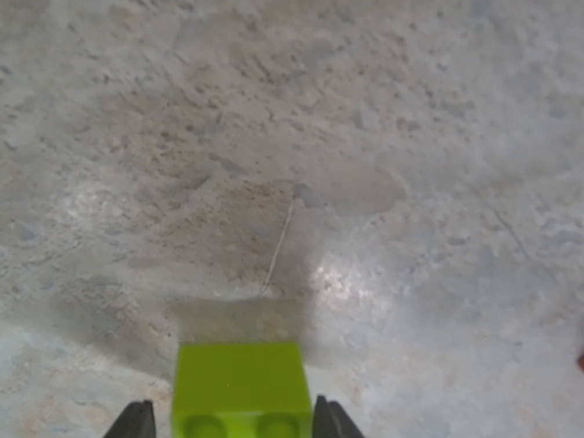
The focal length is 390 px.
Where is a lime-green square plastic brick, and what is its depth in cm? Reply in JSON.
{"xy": [240, 422], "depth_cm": 8.3}
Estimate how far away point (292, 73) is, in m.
0.068
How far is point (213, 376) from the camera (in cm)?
8.9
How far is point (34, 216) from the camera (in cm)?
7.9
